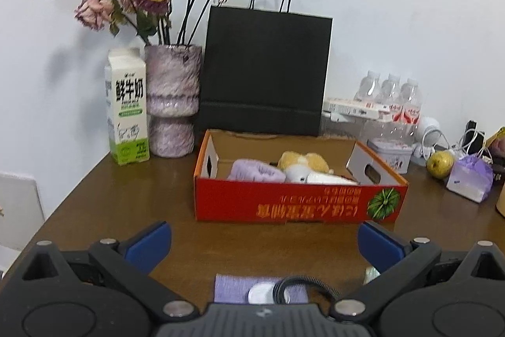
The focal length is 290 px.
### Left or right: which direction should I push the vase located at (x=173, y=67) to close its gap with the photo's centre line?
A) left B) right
B

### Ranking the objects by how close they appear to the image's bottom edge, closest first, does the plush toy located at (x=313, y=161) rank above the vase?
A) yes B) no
A

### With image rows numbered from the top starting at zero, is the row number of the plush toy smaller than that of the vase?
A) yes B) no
B

